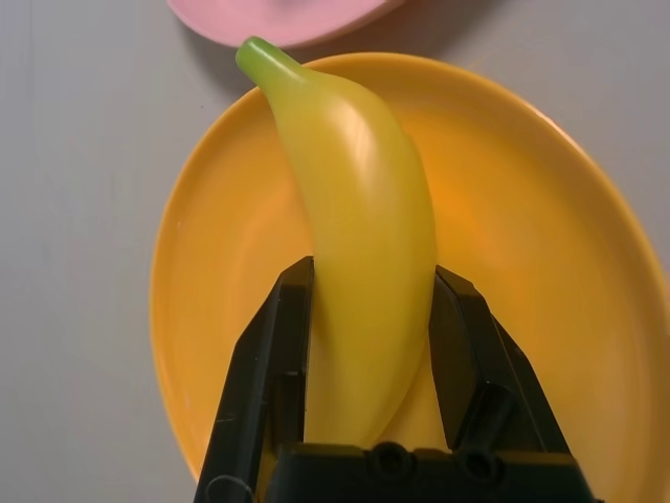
Depth reading at the yellow banana @ column 357, row 190? [metres] Digits only.
0.101
Not the pixel distance, the real one: how far is the yellow banana @ column 357, row 190 from the spot at column 545, row 223? [metres] Digits only.
0.053
Is the spot at column 545, row 223 more than 0.3 m from where the picture was taken?
No.
